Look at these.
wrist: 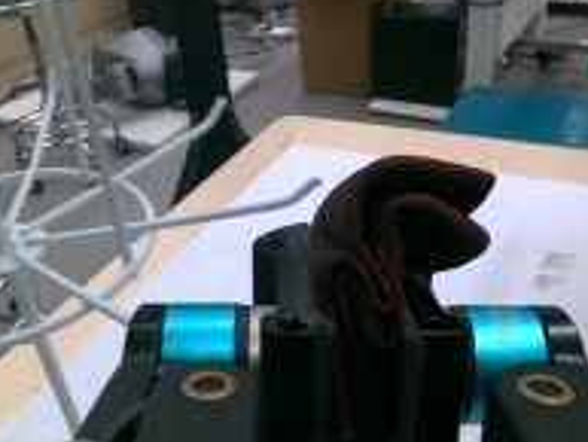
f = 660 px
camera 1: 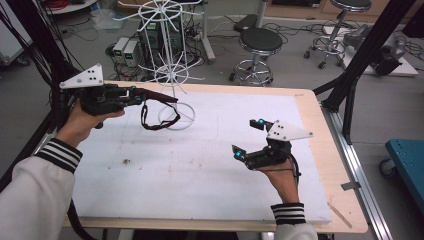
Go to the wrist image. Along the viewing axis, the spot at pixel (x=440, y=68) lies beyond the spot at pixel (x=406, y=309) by 85 inches.
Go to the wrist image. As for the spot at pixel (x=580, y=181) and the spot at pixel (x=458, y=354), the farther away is the spot at pixel (x=580, y=181).
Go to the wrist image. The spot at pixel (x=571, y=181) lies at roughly 26 inches from the camera.
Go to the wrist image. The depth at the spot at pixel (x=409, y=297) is 4 inches.
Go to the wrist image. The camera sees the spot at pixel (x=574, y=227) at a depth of 22 inches.
